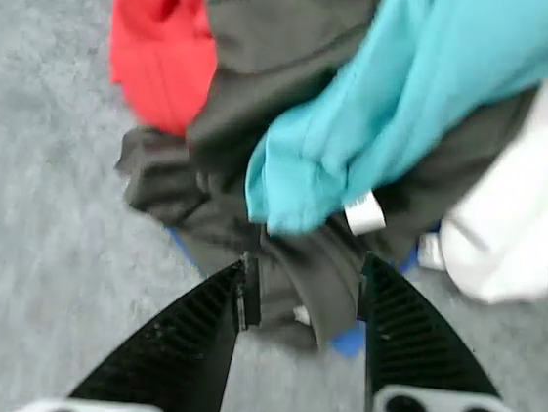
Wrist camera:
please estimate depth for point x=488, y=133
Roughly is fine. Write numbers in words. Sixteen centimetres.
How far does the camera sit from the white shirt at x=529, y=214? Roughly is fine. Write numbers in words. Eighteen centimetres.
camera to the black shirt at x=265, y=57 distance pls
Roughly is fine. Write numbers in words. Fifteen centimetres.
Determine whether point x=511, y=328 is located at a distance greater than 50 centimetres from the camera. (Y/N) N.
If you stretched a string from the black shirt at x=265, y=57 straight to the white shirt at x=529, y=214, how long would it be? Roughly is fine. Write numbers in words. Twelve centimetres.
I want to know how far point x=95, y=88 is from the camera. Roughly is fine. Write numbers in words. Twenty-one centimetres.
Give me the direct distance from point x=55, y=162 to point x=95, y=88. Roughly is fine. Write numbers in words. Four centimetres.
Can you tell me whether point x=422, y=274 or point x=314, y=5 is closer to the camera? Point x=314, y=5.
